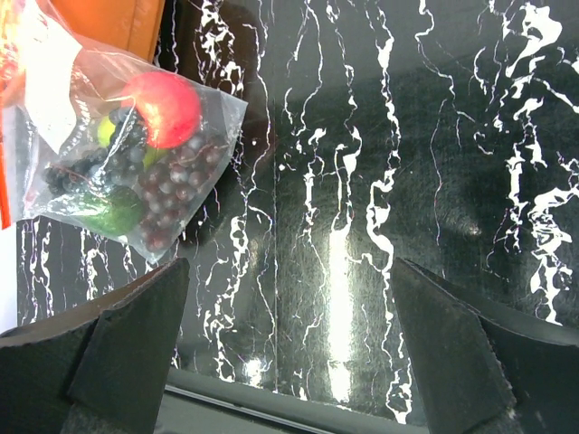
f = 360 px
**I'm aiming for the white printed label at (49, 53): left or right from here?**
The white printed label at (49, 53)? left.

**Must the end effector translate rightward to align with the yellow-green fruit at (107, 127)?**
No

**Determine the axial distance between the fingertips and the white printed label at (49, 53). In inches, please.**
Around 9.5 inches to go.

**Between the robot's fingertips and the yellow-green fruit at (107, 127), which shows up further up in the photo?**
In the photo, the yellow-green fruit at (107, 127) appears further up.

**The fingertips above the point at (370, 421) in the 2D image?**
Yes.

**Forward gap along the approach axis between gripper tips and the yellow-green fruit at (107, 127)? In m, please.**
0.212 meters in the pointing direction.

